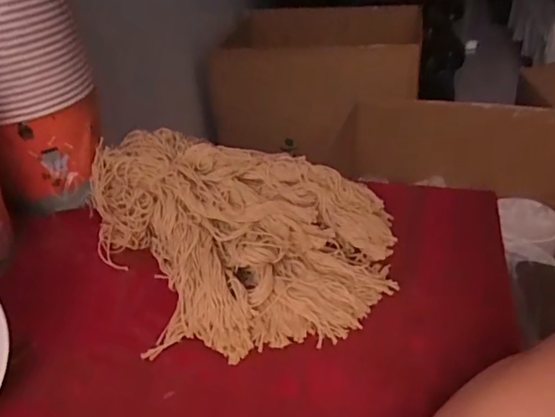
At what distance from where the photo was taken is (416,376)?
0.382 metres

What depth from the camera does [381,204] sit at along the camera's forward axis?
1.786 feet

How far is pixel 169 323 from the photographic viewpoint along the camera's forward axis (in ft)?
1.474

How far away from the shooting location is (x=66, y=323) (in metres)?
0.461

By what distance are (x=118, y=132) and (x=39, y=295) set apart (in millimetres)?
1395

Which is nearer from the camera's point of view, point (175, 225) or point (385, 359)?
point (385, 359)

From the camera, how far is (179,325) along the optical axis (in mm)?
445

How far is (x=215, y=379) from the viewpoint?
0.404 m

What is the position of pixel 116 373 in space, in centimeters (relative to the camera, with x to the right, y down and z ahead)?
(-13.5, 13.8, 41.8)

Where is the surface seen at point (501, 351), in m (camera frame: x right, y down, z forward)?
(0.185, 0.118, 0.411)

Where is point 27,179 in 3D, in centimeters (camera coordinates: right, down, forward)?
(-29.7, -3.4, 59.0)

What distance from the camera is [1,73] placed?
52.0 centimetres

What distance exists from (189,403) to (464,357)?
0.738ft

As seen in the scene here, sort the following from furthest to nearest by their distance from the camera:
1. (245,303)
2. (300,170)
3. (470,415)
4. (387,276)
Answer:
(300,170) > (387,276) > (245,303) > (470,415)

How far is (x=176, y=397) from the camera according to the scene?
395 mm

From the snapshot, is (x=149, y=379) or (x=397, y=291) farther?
(x=397, y=291)

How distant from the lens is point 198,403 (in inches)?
15.28

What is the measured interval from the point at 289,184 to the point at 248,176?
4.5 centimetres

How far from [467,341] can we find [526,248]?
723mm

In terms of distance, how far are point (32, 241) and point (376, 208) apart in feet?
1.295

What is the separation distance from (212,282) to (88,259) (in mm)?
178

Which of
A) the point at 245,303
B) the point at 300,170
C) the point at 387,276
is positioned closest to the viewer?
the point at 245,303

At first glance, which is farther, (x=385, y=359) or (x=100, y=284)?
(x=100, y=284)
